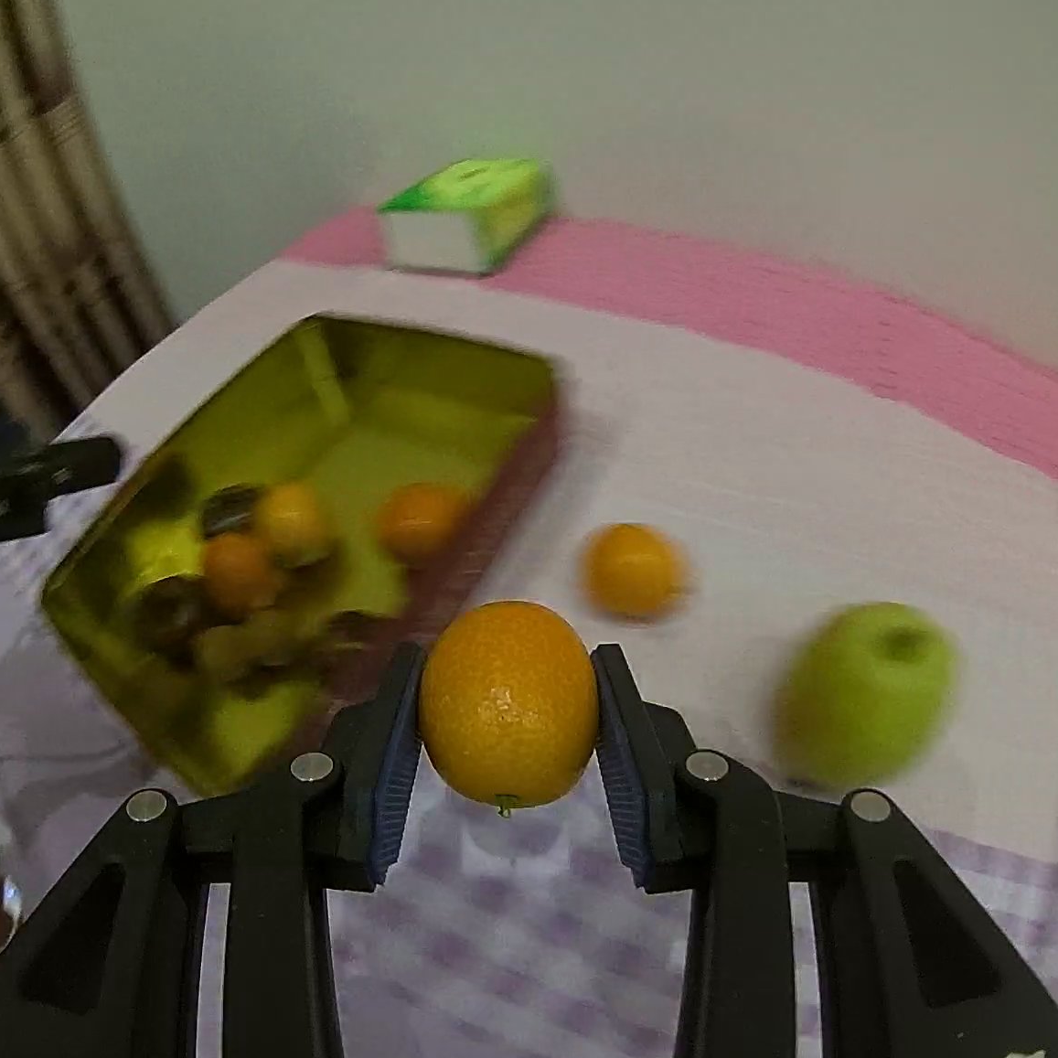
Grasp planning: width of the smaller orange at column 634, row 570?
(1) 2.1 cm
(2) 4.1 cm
(2) 4.1 cm
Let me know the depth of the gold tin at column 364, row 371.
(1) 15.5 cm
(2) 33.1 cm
(2) 33.1 cm
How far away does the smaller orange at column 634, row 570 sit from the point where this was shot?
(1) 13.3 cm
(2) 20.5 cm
(2) 20.5 cm
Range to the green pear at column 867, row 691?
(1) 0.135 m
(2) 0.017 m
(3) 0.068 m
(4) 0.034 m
(1) 0.135 m
